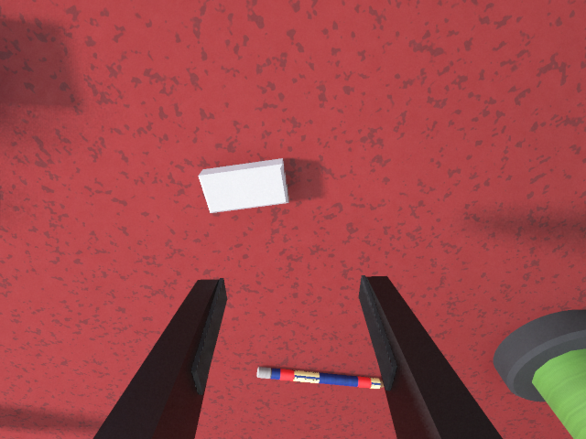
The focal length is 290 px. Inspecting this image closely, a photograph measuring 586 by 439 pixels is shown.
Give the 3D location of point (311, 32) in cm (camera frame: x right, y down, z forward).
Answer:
(0.8, -8.0, 12.1)

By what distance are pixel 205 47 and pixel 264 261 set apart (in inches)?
4.67

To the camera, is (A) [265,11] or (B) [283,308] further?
(B) [283,308]

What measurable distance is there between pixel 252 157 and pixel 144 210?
71 mm

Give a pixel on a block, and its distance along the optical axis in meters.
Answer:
[244, 186], 0.144 meters

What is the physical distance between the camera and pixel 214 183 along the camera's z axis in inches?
5.61

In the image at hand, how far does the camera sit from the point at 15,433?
284 mm

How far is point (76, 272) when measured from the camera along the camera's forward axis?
184 mm

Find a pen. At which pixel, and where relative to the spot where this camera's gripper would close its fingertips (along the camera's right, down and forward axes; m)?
[319, 378], offset (0.022, 0.108, 0.138)

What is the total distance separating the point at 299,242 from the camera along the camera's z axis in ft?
0.58

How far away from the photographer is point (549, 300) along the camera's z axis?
0.674ft

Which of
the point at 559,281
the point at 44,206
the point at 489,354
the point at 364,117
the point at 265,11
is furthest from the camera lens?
the point at 489,354

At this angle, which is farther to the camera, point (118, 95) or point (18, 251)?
point (18, 251)

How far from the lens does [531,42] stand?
0.12 metres

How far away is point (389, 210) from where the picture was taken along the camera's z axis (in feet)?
0.54

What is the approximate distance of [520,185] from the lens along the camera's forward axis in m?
0.16

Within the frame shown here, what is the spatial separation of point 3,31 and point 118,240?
0.11 meters

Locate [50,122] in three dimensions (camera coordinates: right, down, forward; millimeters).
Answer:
(-117, -47, 137)

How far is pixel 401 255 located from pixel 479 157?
70mm
